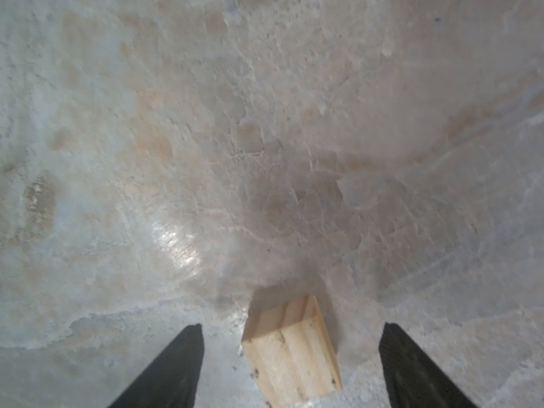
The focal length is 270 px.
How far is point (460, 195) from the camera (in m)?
0.100
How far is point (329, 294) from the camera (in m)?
0.108
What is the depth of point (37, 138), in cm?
9.9
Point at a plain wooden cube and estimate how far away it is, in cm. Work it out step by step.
Location: (288, 349)
Opposite edges: (251, 366), (330, 340)
Size in pixels = sqrt((330 - 251)^2 + (366 - 340)^2) = 83 px
Physical size: about 3.0 cm
Depth = focal length * physical size / size in pixels = 270 * 3.0 / 83 = 9.8 cm
